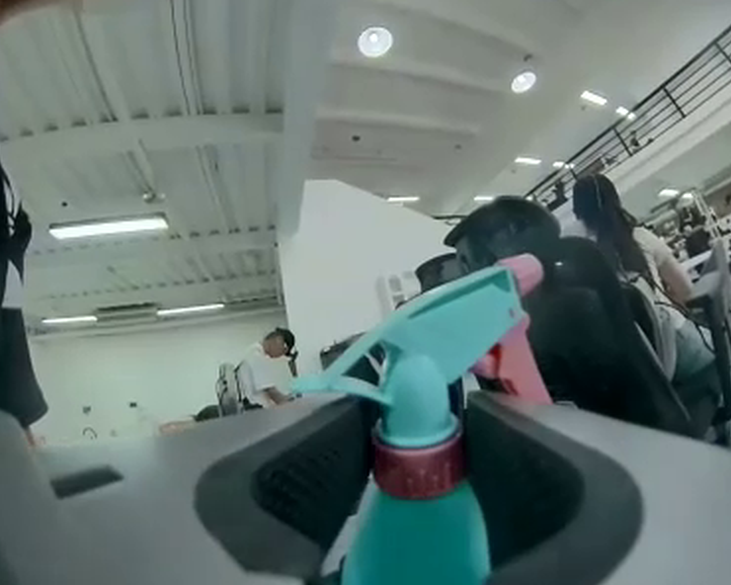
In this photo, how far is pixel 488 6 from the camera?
331.0 cm

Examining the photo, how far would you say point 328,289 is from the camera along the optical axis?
11.952 feet

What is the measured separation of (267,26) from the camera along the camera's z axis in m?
1.260

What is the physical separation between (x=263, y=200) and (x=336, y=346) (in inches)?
66.24

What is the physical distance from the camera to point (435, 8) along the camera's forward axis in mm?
3422

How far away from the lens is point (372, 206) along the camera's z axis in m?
4.660

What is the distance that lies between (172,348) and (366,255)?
13.735 feet

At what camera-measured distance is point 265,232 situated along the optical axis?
371.4 centimetres

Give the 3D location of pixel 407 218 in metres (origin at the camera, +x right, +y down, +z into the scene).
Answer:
(0.708, -1.253, 4.906)

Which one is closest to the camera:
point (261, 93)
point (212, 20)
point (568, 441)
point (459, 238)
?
point (568, 441)

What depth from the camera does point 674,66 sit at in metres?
2.338

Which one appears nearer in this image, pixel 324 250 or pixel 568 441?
pixel 568 441

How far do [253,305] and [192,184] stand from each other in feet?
12.137

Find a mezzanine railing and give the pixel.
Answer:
(706, 68)

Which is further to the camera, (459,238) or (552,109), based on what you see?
(552,109)

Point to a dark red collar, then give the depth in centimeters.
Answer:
[417, 463], 8.5 centimeters

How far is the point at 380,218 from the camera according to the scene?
15.160 feet

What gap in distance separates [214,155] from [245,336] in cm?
418.0

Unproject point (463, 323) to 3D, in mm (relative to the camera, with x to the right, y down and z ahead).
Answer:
(31, 10, 93)
